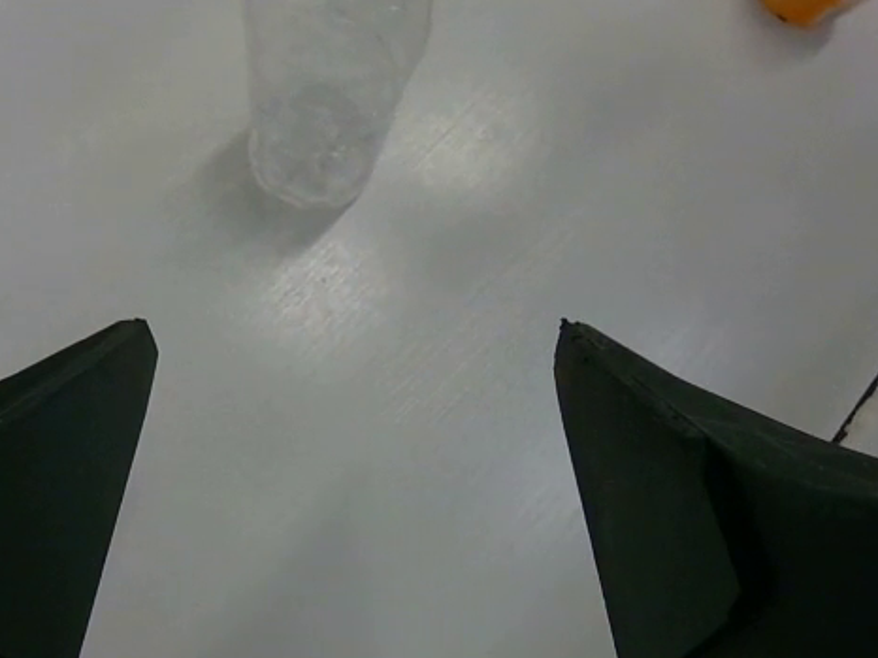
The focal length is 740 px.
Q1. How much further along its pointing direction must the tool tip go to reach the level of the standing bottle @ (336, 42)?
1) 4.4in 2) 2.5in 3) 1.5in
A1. 1) 4.4in

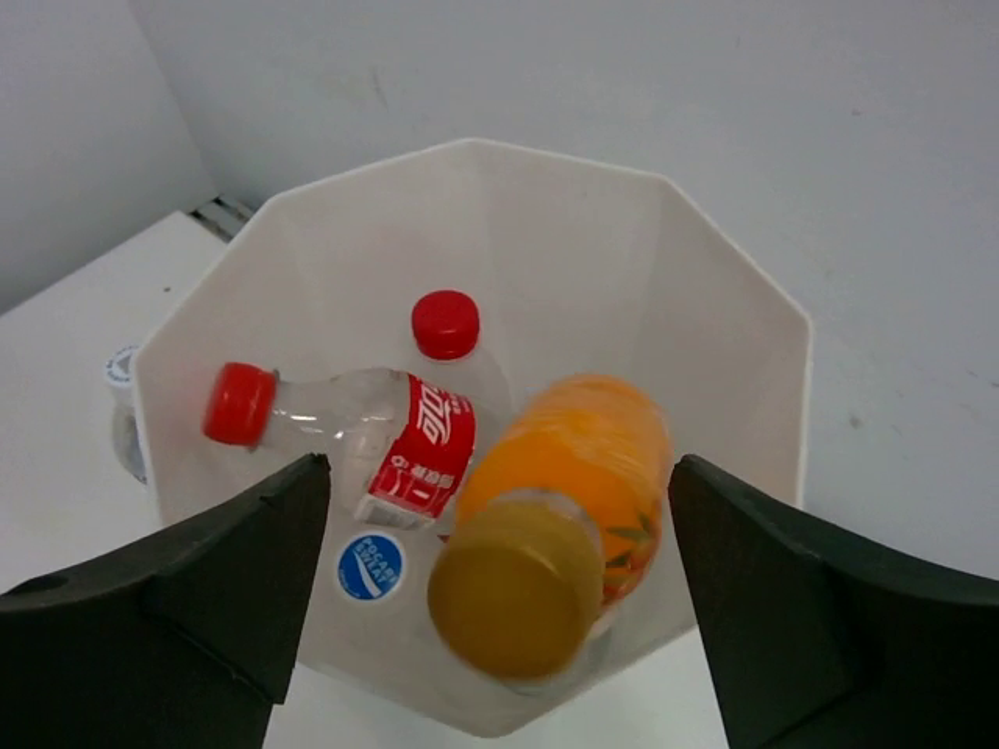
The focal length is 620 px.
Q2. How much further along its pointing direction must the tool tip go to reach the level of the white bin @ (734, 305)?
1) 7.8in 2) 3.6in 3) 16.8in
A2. 2) 3.6in

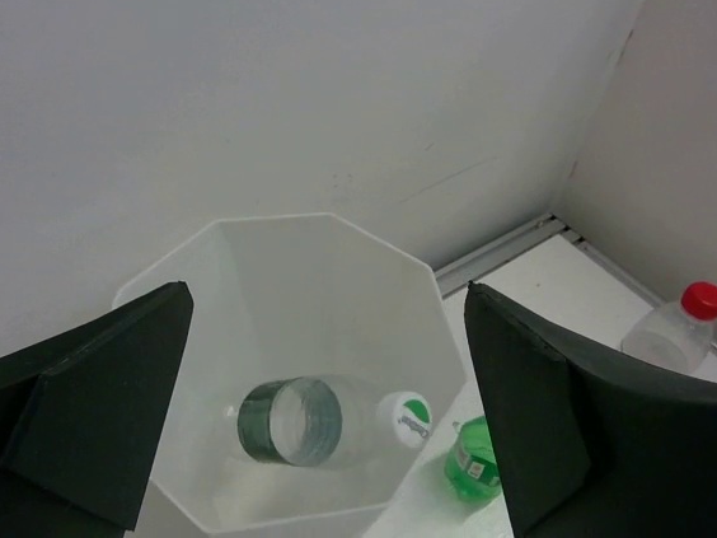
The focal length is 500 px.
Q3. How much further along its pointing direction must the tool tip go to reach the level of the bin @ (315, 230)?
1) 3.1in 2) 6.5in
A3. 2) 6.5in

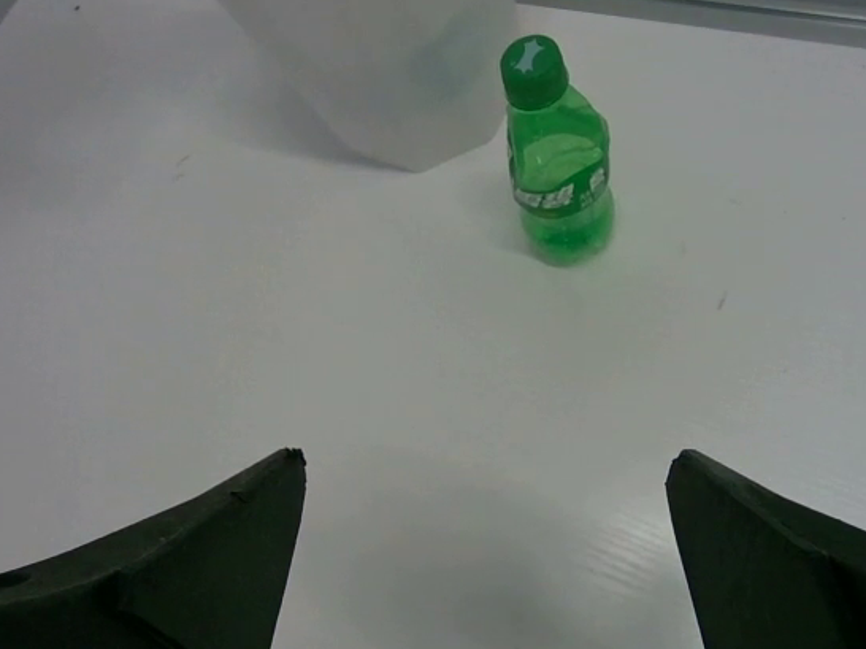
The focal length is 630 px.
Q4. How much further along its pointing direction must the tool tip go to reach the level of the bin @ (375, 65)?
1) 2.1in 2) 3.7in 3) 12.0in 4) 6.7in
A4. 3) 12.0in

